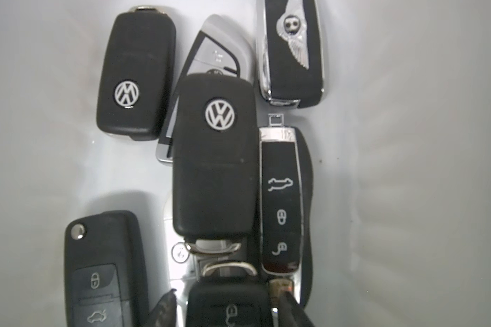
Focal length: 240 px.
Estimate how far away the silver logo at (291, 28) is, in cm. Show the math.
Real size ≈ 1.4 cm
Edges: (276, 30), (306, 28)
Size in the image = √((306 − 276)² + (30 − 28)²) = 30 px
Depth = focal length × real size ÷ size in the image = 240 × 1.4 ÷ 30 = 11.2 cm
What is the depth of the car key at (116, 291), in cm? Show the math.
Real size ≈ 3.4 cm
Edges: (65, 295), (146, 289)
Size in the image = √((146 − 65)² + (295 − 289)²) = 81 px
Depth = focal length × real size ÷ size in the image = 240 × 3.4 ÷ 81 = 10.1 cm
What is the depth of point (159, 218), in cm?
12.0
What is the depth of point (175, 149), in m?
0.095
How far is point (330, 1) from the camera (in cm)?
12.1
